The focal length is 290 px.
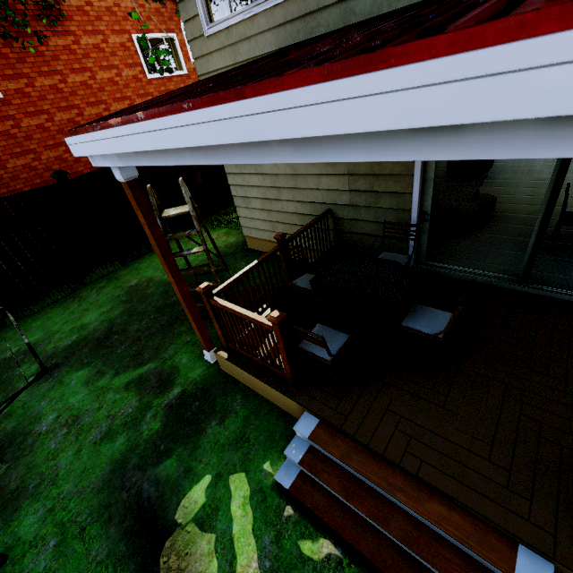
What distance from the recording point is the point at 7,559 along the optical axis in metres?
2.71

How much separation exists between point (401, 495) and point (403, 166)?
3.79m

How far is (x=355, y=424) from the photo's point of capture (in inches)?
110

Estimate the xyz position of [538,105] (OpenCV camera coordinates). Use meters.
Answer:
(0.59, -0.42, 0.67)

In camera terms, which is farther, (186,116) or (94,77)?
(94,77)

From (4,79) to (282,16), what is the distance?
10.3 m

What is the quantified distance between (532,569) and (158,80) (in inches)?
642

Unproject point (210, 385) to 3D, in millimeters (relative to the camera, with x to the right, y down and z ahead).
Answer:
(-1049, 1371, 3971)

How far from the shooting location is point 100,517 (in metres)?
2.87

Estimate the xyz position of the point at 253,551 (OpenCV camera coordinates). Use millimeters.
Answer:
(-278, 2260, 2439)

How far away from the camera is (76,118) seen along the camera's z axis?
34.0 ft

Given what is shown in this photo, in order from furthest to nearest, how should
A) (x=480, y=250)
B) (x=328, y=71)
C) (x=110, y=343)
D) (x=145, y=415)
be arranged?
(x=110, y=343), (x=480, y=250), (x=145, y=415), (x=328, y=71)

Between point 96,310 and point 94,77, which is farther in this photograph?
point 94,77

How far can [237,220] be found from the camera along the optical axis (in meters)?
9.15

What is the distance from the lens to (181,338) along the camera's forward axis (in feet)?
16.1

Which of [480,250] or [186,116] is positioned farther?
[480,250]

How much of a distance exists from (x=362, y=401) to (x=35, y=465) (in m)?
3.97

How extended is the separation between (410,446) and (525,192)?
6.49 m

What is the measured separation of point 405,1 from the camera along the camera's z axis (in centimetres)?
305

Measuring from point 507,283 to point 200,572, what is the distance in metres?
4.72

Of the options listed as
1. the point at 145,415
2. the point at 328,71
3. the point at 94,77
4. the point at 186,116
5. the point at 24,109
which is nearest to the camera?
the point at 328,71

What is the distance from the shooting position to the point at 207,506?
278 centimetres

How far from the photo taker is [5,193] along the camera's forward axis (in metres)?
9.45
